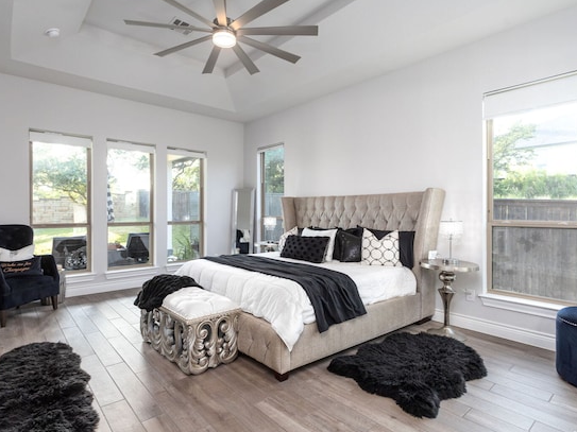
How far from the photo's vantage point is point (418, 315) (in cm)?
387

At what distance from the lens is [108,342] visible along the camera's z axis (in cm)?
329

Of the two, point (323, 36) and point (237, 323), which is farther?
point (323, 36)

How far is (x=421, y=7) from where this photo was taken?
3.28 m

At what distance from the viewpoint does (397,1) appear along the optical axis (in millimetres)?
3319

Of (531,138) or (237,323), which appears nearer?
(237,323)

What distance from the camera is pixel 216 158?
6600 millimetres

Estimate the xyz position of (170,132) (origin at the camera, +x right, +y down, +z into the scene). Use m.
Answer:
(-2.09, -1.48, 5.95)

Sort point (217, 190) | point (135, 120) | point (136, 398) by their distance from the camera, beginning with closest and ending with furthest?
point (136, 398) → point (135, 120) → point (217, 190)

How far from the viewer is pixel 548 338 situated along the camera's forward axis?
3.25 m

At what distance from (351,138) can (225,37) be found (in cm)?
256

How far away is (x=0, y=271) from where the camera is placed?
3.60 metres

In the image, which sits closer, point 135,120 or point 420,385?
point 420,385

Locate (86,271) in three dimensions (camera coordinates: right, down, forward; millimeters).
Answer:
(-3143, 858, 5191)

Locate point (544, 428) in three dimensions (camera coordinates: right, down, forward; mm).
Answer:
(1529, 1271, 2088)

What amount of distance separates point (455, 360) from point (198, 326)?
2.15 metres

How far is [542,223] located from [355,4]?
285cm

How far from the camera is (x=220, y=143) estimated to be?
21.8 ft

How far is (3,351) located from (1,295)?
88 centimetres

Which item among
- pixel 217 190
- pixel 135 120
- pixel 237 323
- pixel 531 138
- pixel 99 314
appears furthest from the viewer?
pixel 217 190

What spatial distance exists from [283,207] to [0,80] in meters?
4.25

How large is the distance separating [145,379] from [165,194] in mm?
3877

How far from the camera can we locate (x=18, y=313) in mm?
4089
